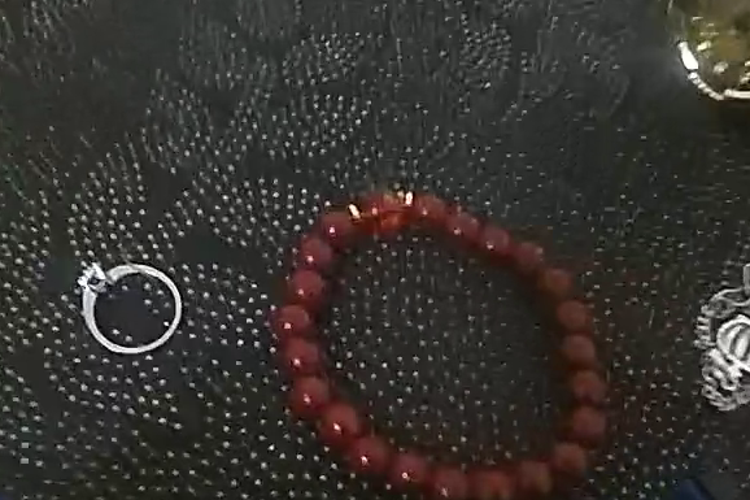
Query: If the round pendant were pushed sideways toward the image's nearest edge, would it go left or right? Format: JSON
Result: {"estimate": "right"}
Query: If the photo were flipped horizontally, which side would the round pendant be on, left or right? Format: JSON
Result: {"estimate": "left"}
